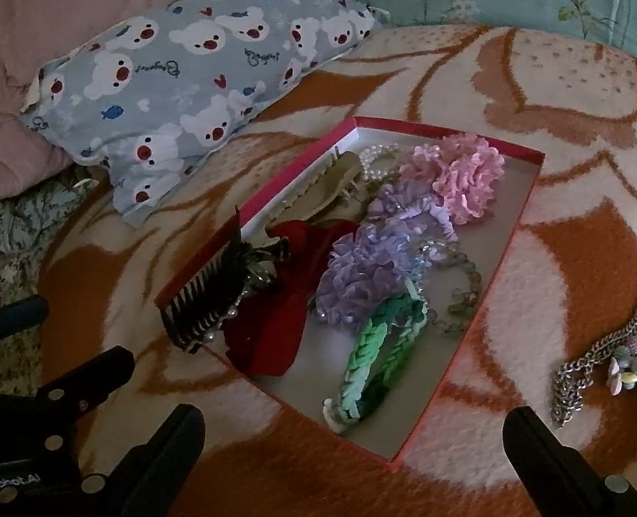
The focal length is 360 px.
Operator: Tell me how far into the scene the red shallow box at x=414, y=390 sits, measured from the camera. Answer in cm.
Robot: 18.7
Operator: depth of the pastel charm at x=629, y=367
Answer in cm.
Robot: 15.7
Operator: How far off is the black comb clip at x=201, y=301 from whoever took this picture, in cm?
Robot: 22.5
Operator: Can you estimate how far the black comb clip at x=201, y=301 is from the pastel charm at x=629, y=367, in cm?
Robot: 28.1
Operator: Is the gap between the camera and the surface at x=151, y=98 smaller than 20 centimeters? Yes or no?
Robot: No.
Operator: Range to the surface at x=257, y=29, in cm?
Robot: 43.9
